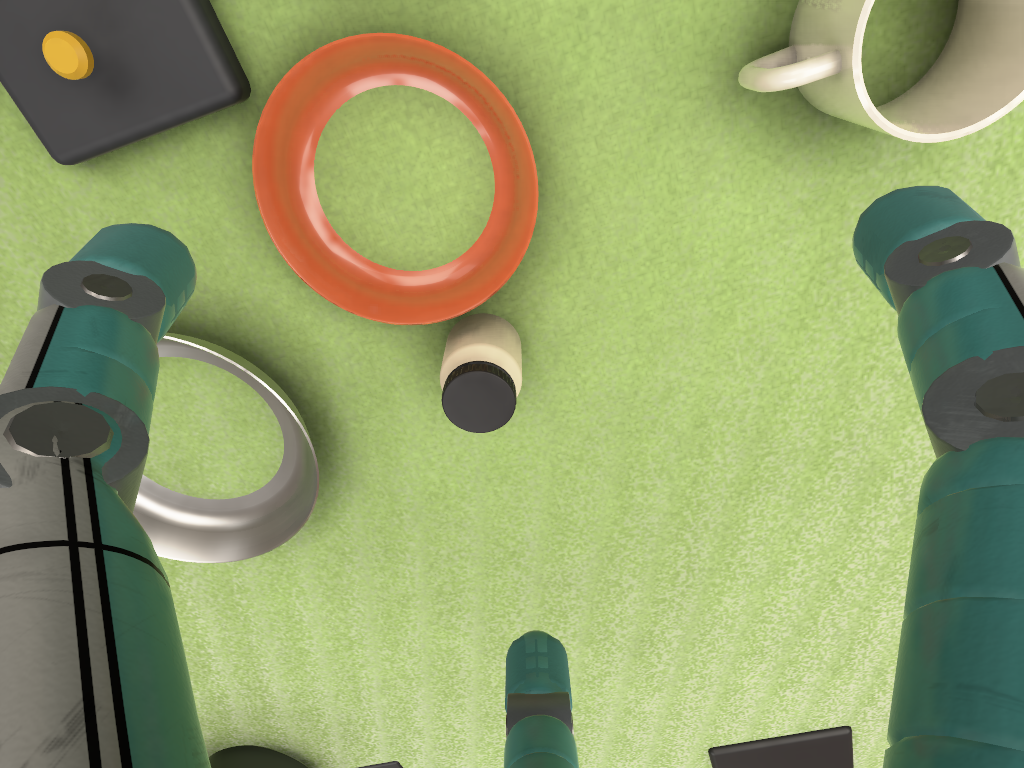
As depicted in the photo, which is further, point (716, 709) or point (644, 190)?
point (716, 709)

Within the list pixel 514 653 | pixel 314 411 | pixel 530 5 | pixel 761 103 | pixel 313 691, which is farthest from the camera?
pixel 313 691

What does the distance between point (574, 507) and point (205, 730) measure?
0.55m

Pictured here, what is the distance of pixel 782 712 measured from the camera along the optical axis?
688mm

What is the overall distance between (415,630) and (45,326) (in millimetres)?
594

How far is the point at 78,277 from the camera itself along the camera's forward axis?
91 millimetres

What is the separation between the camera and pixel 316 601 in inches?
23.23

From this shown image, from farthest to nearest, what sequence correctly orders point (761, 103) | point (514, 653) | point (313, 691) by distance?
point (313, 691)
point (761, 103)
point (514, 653)

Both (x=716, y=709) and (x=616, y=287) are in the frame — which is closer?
(x=616, y=287)

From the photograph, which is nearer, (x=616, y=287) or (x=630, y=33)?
(x=630, y=33)

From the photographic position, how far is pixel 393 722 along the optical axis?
2.294ft

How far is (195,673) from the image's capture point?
0.65 m

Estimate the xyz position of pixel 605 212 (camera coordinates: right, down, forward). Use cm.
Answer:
(6.2, -11.3, 39.3)

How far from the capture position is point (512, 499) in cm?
52.1

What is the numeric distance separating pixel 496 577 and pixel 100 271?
0.52 meters

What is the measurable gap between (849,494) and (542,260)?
345 millimetres

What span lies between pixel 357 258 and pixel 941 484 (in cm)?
38.9

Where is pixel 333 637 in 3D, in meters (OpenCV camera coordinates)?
(-0.186, 0.264, 0.619)

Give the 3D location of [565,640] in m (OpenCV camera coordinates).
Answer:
(0.056, 0.268, 0.621)

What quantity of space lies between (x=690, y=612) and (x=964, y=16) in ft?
1.69

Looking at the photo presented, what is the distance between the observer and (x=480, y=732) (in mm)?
710

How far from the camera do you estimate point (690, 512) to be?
52.9 cm

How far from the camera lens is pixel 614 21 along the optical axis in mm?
338
